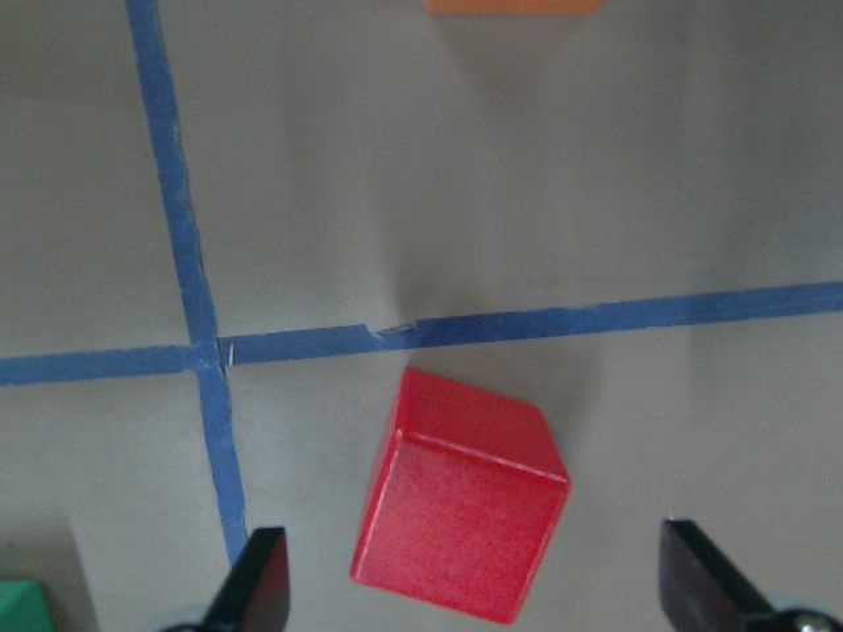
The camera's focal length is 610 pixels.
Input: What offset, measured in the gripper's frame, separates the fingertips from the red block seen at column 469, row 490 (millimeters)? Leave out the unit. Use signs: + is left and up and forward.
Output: [0, 11, 3]
